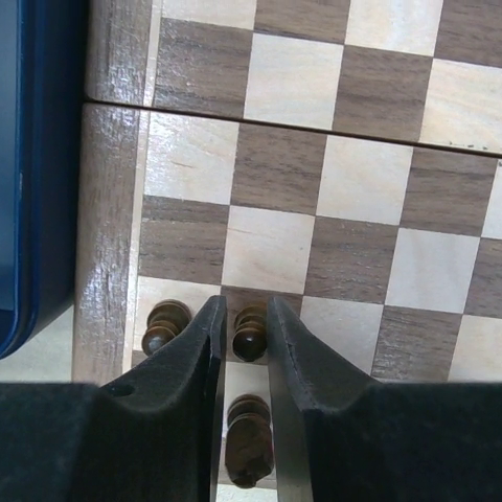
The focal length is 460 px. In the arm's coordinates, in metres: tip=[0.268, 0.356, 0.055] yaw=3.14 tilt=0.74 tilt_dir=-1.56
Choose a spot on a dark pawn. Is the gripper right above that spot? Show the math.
Dark pawn: pixel (250, 334)
Spot straight below the gripper: (247, 292)
Error right in the picture ≈ 0.001 m
Error up in the picture ≈ -0.010 m
Picture right, in the arm's axes = (cos(yaw), sin(yaw)) = (cos(3.14), sin(3.14)) = (-1.000, 0.002)
Picture up, in the arm's axes = (-sin(yaw), cos(yaw)) = (-0.002, -1.000)
Move = error right * picture right + error up * picture up = 0.001 * (-1.000, 0.002) + (-0.010) * (-0.002, -1.000) = (-0.001, 0.010) m
New position = tip + move = (0.268, 0.356) + (-0.001, 0.010) = (0.267, 0.366) m
Distance to move = sqrt((-0.001)^2 + 0.010^2) = 0.010 m
Lined up (within 0.02 m)? 0.010 < 0.02, so yes
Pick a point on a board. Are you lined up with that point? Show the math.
Board: pixel (468, 210)
Spot straight below the gripper: (247, 292)
Error right in the picture ≈ 0.079 m
Error up in the picture ≈ 0.030 m
Picture right, in the arm's axes = (cos(yaw), sin(yaw)) = (cos(3.14), sin(3.14)) = (-1.000, 0.002)
Picture up, in the arm's axes = (-sin(yaw), cos(yaw)) = (-0.002, -1.000)
Move = error right * picture right + error up * picture up = 0.079 * (-1.000, 0.002) + 0.030 * (-0.002, -1.000) = (-0.079, -0.030) m
New position = tip + move = (0.268, 0.356) + (-0.079, -0.030) = (0.189, 0.326) m
Distance to move = sqrt((-0.079)^2 + (-0.030)^2) = 0.085 m
Lined up (within 0.02 m)? 0.085 >= 0.02, so no
